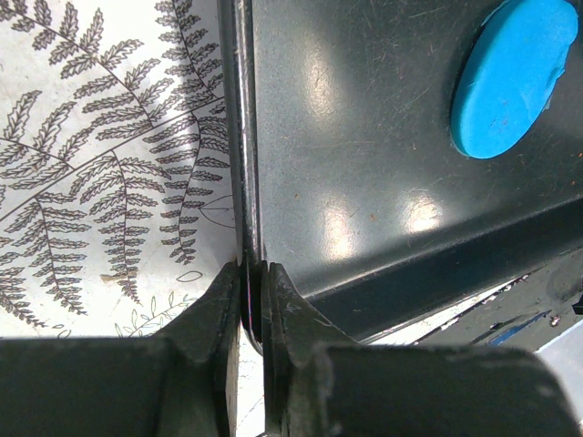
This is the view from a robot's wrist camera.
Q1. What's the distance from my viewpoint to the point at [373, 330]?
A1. 16.8 centimetres

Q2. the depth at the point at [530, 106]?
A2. 18.0 centimetres

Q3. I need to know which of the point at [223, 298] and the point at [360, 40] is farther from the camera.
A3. the point at [360, 40]

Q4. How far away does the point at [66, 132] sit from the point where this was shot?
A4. 9.8 centimetres

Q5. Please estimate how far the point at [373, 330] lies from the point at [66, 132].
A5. 13.6 centimetres

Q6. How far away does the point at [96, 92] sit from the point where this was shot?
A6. 9.7 centimetres

